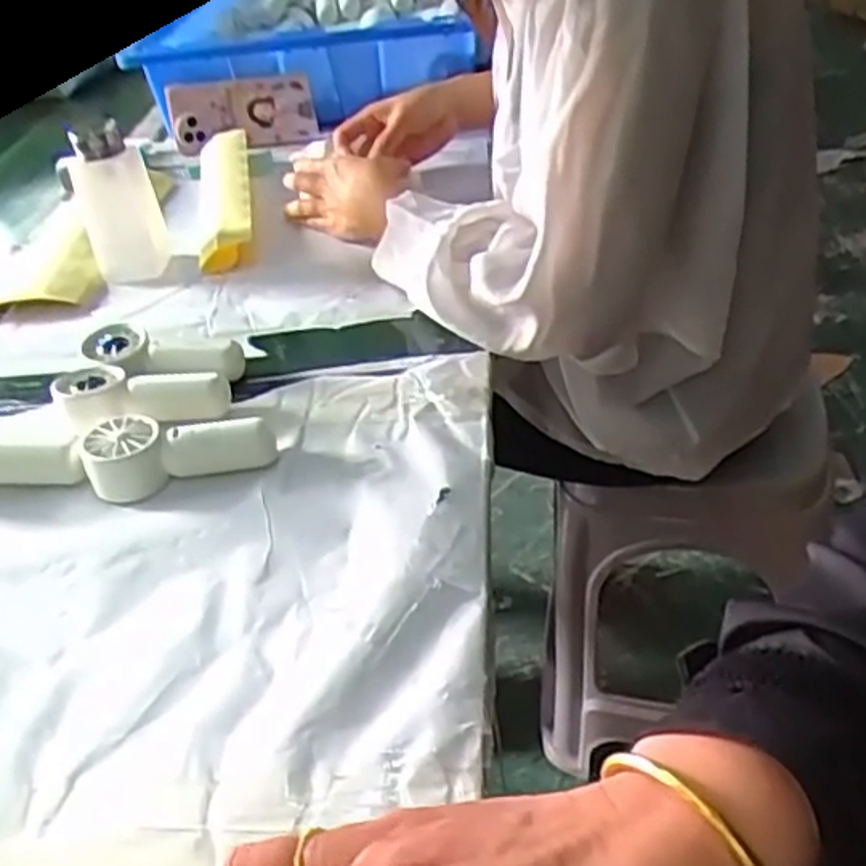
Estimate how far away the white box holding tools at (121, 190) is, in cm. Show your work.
Endpoints: (83, 122), (149, 280)
Real span ~ 14.4 cm
Span in the image = sqrt((149 - 83)**2 + (280 - 122)**2) = 171 px
Focal length ~ 910 px
Depth = focal length * real span / span in the image = 910 * 14.4 / 171 = 76.6 cm
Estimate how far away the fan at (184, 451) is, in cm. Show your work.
Endpoints: (84, 471), (264, 422)
Real span ~ 11.3 cm
Span in the image = sqrt((264 - 84)**2 + (471 - 422)**2) = 187 px
Depth = focal length * real span / span in the image = 910 * 11.3 / 187 = 55.0 cm
